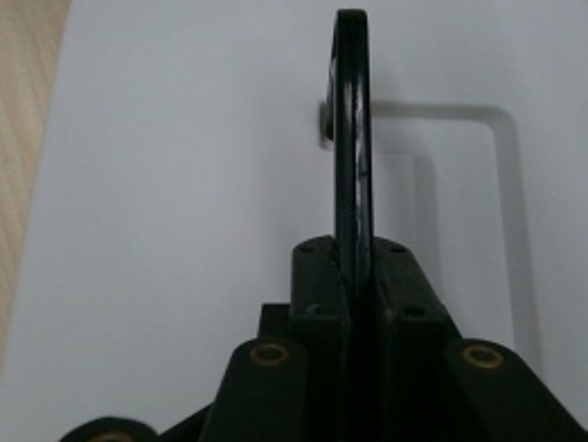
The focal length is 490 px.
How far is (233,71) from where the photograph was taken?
16.8 cm

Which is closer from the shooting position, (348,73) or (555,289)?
(348,73)

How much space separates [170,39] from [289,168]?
0.194 feet

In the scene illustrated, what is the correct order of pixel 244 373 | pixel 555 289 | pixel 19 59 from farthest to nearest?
1. pixel 19 59
2. pixel 555 289
3. pixel 244 373

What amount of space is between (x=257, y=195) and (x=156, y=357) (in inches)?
2.38

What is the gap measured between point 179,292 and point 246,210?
0.03 metres

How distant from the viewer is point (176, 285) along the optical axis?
0.15m

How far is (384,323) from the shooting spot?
0.08m

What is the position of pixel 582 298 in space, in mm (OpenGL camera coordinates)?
(96, -26, -161)

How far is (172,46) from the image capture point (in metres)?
0.17

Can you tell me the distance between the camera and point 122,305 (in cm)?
14.9

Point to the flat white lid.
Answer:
(161, 195)

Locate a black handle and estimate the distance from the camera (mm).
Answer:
(352, 113), 99 mm

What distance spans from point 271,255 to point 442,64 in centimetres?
9.0

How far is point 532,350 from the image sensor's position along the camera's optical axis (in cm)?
15.9

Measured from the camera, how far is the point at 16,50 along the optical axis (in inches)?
7.56

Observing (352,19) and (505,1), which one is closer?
(352,19)

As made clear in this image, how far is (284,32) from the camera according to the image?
0.17m

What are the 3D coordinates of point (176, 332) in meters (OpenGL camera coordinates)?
(-0.035, -0.034, -0.148)
